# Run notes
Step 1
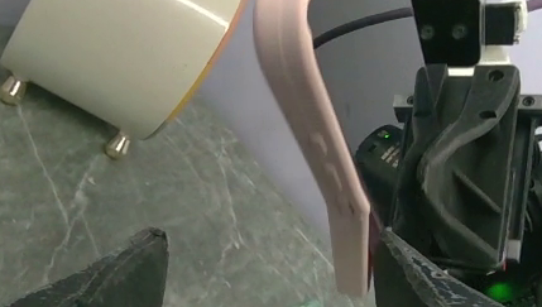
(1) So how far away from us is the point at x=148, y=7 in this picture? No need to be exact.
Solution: 53 cm.
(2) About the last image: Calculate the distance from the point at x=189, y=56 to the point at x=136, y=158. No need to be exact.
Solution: 19 cm.
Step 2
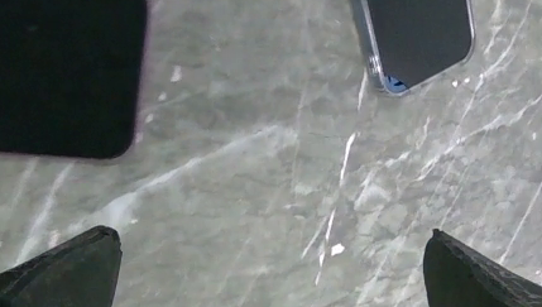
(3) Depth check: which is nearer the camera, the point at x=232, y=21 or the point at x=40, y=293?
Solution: The point at x=40, y=293.
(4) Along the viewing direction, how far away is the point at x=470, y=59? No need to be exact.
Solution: 33 cm.
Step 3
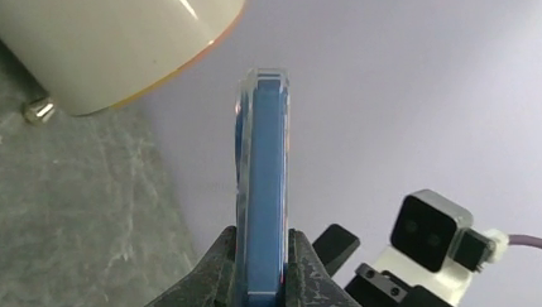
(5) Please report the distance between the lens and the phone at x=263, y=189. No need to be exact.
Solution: 13 cm.
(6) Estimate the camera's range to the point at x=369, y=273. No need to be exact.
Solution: 35 cm.
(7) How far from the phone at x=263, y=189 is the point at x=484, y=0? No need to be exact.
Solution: 78 cm.
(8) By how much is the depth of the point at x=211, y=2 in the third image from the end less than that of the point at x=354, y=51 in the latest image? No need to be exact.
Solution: 29 cm.
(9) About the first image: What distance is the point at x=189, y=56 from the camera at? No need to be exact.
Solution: 55 cm.
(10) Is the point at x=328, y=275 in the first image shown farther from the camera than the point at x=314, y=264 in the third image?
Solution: Yes.
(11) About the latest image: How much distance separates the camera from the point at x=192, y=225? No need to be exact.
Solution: 88 cm.
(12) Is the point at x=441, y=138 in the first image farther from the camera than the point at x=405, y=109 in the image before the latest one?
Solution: No.
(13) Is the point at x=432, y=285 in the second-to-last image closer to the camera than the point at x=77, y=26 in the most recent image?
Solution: Yes.
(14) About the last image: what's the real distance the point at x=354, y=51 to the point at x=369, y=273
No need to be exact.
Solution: 55 cm.
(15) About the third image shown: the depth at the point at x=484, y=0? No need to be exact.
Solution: 80 cm.
